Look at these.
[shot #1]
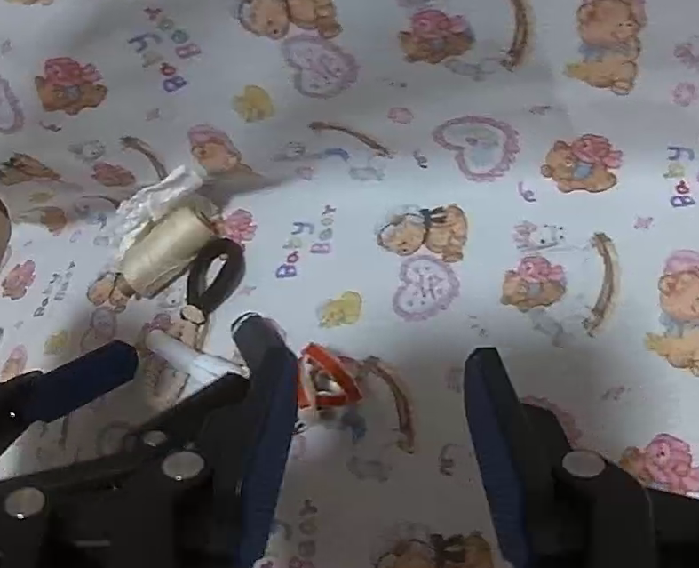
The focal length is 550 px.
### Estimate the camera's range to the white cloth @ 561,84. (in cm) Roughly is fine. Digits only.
17

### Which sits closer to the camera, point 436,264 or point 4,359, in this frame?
point 436,264

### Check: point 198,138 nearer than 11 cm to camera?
no

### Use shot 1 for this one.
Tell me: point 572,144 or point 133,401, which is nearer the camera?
point 572,144

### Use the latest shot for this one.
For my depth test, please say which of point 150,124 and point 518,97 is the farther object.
point 150,124

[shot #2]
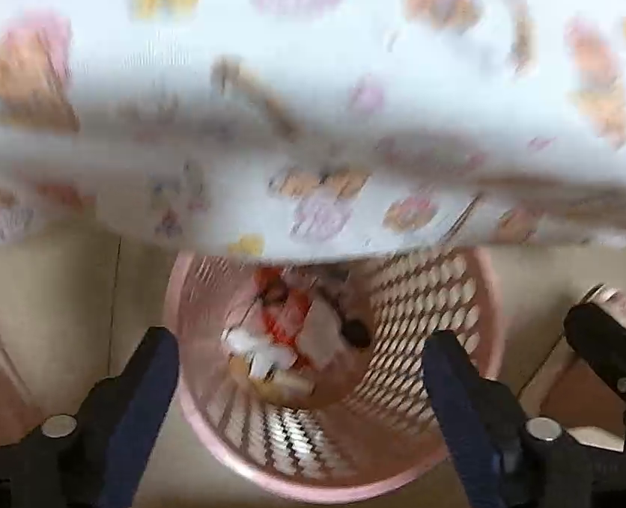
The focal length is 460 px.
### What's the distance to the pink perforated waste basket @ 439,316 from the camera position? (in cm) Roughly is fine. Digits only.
39

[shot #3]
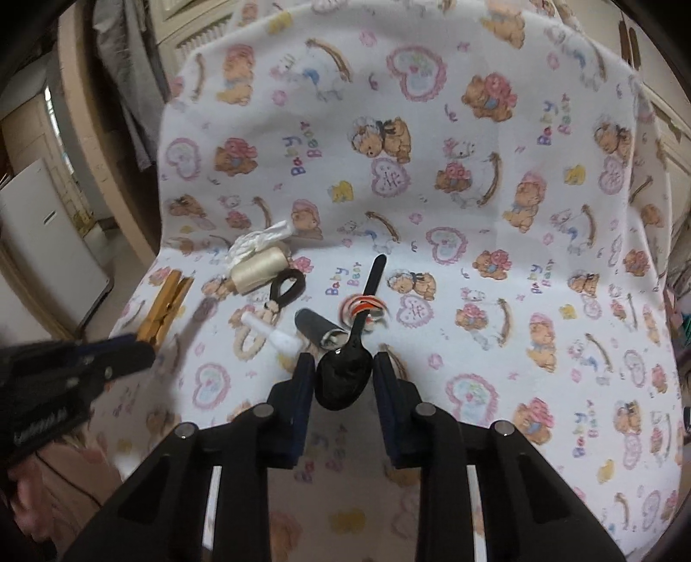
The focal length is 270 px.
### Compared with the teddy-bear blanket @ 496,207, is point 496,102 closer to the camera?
yes

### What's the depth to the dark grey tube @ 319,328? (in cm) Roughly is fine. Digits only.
16

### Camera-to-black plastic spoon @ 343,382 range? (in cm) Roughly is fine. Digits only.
12

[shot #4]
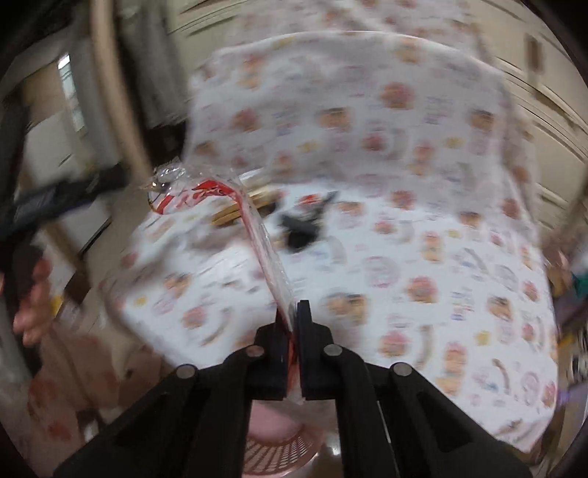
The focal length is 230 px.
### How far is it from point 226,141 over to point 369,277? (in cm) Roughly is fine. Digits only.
23

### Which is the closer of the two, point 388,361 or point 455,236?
point 388,361

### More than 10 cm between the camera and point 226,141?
yes

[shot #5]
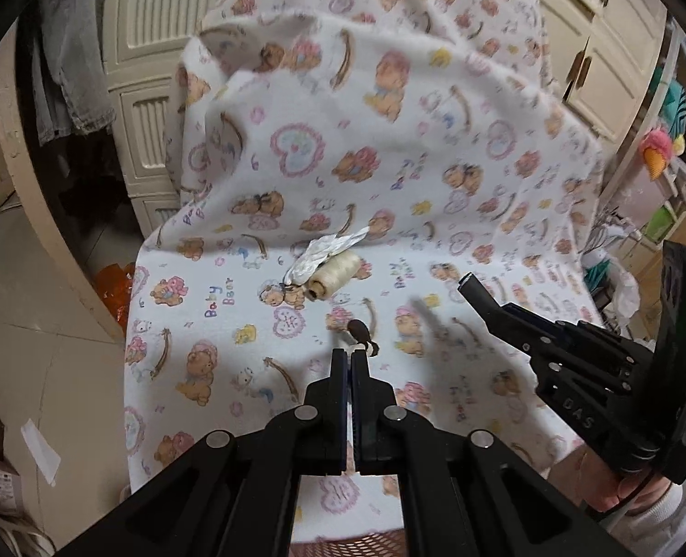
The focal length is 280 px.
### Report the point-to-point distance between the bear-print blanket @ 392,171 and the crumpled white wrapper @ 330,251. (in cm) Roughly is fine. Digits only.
8

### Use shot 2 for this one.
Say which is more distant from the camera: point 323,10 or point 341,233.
point 341,233

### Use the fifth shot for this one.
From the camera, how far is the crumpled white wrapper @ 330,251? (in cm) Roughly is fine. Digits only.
23

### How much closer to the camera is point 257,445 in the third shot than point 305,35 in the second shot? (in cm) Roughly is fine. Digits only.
4

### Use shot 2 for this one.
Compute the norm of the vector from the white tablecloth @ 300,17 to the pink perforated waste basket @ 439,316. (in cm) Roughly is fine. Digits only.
33

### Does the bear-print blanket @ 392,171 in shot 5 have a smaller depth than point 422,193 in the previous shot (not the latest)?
yes

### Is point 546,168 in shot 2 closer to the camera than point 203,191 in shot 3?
yes

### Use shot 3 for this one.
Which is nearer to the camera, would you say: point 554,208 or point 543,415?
point 543,415

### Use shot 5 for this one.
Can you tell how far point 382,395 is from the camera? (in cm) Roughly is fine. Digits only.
9

